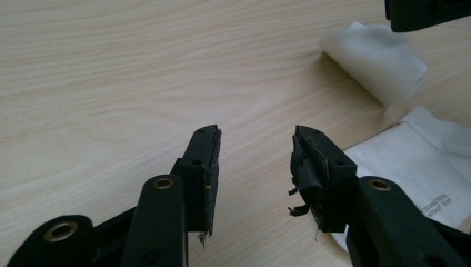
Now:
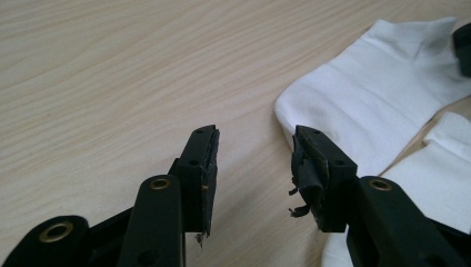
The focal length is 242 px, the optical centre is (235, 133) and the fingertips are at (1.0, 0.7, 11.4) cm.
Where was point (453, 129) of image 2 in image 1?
[420, 119]
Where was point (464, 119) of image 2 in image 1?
[426, 110]
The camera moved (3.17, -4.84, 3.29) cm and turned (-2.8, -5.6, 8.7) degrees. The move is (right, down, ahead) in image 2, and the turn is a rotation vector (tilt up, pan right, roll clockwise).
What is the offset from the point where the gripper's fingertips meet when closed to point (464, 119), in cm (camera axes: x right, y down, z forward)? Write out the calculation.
In image 1: (426, 110)
Lens distortion: small
With the camera's turn undone = (426, 110) rotated by (2.8, 5.6, -8.7) degrees = (462, 62)
Shift in y = 62 - 119 = -57 px
Pixels from centre = 62 - 133 = -71 px
Depth = (focal length · move down - pixels from centre · move ahead) / shift = (242 · (-4.84) - (-71) · 3.29) / (-57) = (-1171.28 - (-233.59)) / (-57) = -937.69 / (-57) = 16.5 cm
Right of the camera ≈ 15.8 cm
Down from the camera ≈ -1.0 cm
From the fingertips = (right, down, depth) - fingertips = (15.8, -1.0, 16.5) - (1.0, 0.7, 11.4) = (14.8, -1.7, 5.1) cm
Would closing now pinch that exact spot? no
